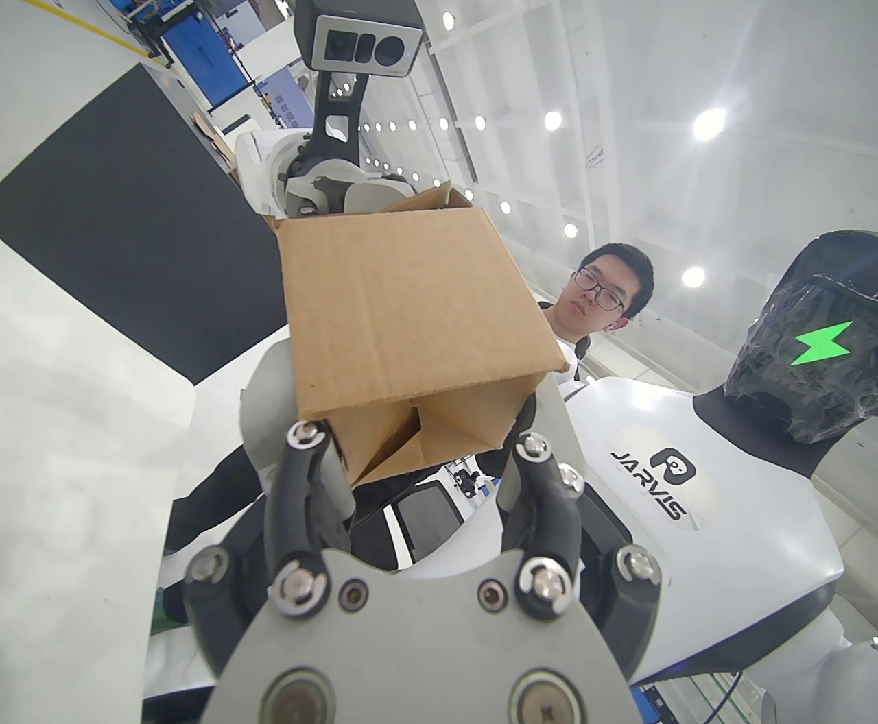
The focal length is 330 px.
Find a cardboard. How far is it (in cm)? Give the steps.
Pixel: (422, 340)
Opposite edges: (293, 359), (535, 303)
Size in the image = √((535 - 293)² + (359 - 303)²) = 248 px
Physical size ≈ 7.9 cm
Distance from the camera = focal length × physical size / size in the image = 330 × 7.9 / 248 = 10.5 cm
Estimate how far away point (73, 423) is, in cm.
37.1
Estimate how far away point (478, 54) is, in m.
4.206
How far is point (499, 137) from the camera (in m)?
4.803
